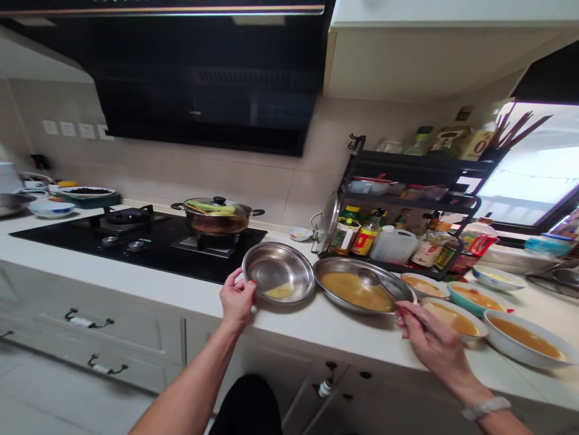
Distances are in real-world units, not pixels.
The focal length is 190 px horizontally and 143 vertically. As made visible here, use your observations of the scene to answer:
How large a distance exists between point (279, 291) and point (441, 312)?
1.284 ft

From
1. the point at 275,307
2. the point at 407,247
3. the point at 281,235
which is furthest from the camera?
the point at 281,235

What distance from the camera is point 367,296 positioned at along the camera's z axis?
51.7 centimetres

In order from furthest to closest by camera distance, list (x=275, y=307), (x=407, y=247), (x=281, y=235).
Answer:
(x=281, y=235), (x=407, y=247), (x=275, y=307)

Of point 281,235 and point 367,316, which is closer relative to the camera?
point 367,316

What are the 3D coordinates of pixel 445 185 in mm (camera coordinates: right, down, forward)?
(576, -158, 753)

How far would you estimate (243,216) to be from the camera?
637 millimetres

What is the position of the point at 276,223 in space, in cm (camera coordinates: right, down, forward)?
(-7.2, 4.3, 93.4)

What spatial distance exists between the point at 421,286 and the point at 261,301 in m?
0.468

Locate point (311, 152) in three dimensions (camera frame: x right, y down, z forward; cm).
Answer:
(8.5, -35.3, 77.2)

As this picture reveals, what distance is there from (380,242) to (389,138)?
0.469 m

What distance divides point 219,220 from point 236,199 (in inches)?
19.41

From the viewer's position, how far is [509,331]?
467 millimetres

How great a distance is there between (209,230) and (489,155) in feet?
3.111

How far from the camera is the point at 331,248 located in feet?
2.456

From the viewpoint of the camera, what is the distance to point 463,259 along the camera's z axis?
0.738 m

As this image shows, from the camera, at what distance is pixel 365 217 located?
2.780 ft

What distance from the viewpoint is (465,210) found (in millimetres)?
665

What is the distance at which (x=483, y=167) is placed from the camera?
654 millimetres

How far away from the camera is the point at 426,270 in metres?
0.701

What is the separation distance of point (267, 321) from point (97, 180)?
1.603m

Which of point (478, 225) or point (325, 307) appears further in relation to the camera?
point (478, 225)
